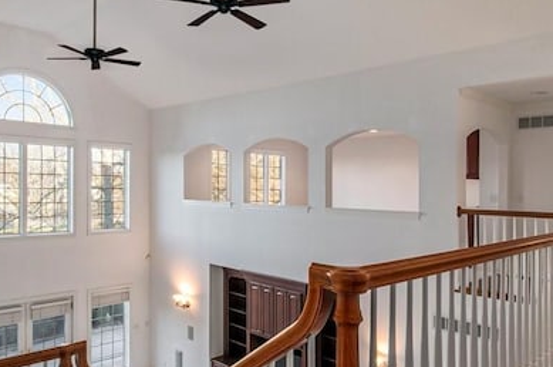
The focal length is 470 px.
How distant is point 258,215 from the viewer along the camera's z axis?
25.9 ft

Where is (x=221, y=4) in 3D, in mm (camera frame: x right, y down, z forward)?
(-477, -1511, 3985)

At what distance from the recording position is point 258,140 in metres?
7.92

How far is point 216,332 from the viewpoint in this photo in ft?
28.4

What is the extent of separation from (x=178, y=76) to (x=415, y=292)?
548 centimetres

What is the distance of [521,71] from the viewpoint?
532 centimetres

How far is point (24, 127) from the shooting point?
26.5 ft

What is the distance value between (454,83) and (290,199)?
20.7 ft

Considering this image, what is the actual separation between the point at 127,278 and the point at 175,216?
65.1 inches

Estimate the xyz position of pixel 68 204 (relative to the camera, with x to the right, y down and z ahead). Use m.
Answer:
(-3.96, 0.40, 8.70)

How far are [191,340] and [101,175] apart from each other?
3.72 metres

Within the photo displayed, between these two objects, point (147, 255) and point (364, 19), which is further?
point (147, 255)

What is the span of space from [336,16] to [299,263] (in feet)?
11.9

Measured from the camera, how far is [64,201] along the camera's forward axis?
28.5 ft

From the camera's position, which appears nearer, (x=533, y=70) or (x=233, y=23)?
(x=533, y=70)

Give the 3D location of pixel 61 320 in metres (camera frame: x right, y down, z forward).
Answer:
(-4.04, 2.58, 8.52)

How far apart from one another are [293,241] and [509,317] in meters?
5.37

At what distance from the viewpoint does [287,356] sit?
4.58 feet

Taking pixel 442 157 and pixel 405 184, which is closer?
pixel 442 157

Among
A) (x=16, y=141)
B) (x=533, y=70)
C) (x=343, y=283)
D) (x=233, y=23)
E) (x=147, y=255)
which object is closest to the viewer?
(x=343, y=283)

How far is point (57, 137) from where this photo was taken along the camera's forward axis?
27.8 feet

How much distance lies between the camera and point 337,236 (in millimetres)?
6769

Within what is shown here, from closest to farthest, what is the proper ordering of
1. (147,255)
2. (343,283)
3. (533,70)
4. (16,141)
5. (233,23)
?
(343,283) < (533,70) < (233,23) < (16,141) < (147,255)
